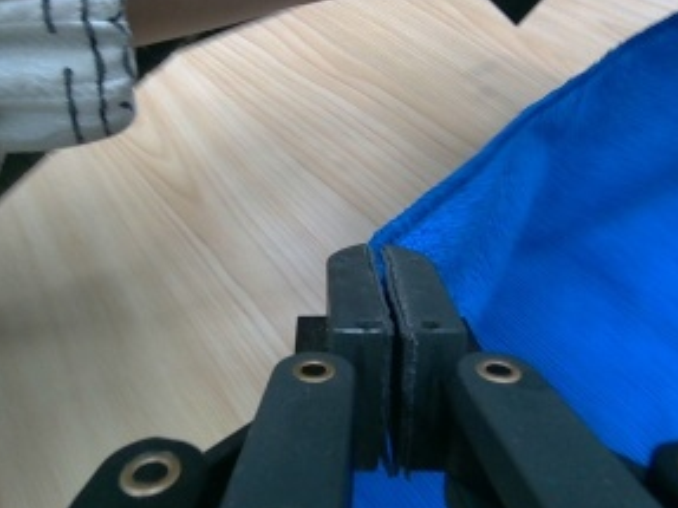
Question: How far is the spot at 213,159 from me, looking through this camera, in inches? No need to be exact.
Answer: 11

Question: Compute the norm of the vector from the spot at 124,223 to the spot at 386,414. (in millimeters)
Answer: 206

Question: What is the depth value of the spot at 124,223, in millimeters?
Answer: 249

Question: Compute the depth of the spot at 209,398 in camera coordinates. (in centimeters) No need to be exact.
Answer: 19

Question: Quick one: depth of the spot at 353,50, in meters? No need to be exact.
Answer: 0.34

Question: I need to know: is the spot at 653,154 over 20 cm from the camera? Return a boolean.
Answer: true

